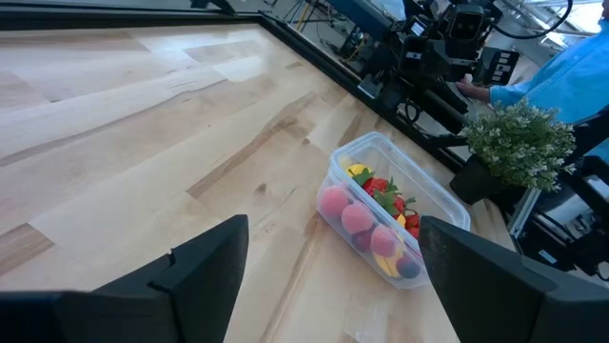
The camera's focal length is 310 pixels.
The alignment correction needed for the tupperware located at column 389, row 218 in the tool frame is 7.0 cm right and 8.9 cm down.
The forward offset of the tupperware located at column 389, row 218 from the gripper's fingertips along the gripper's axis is 17.3 cm.
